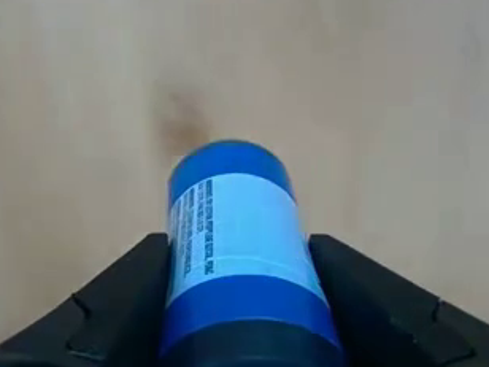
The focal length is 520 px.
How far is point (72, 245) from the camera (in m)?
0.297
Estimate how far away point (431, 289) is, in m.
0.273
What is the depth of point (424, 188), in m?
0.248
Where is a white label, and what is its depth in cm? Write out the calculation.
Location: (235, 226)
Opposite edges: (170, 240), (302, 235)
Size in pixels = √((302 − 170)² + (240 − 235)²) = 132 px
Real size ≈ 2.5 cm
Distance from the camera = focal length × real size / size in pixels = 520 × 2.5 / 132 = 9.8 cm
